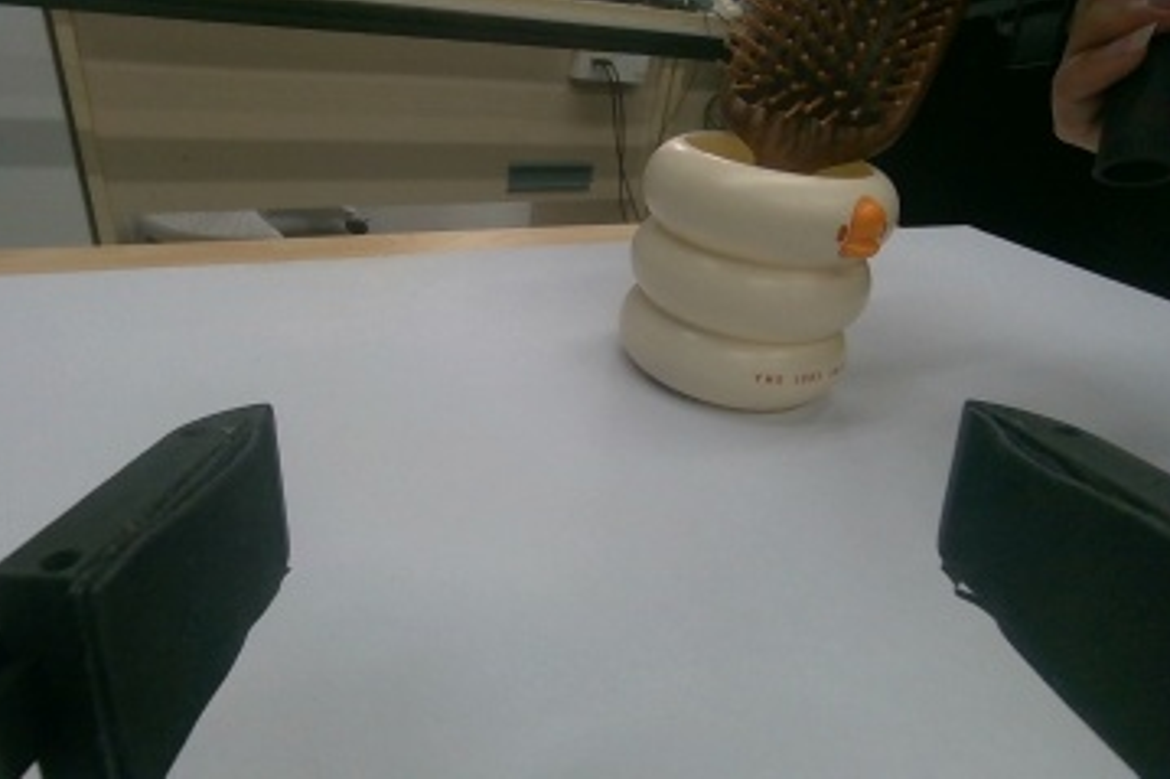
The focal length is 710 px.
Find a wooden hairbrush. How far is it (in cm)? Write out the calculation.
Position in the image: (835, 60)
Opposite edges: (728, 84), (930, 84)
Size in the image = 930 - 728 = 202 px
Real size ~ 7.6 cm
Depth = focal length * real size / size in the image = 710 * 7.6 / 202 = 26.7 cm
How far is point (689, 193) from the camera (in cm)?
27.0
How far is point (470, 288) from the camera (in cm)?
38.5
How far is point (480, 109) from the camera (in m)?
1.443
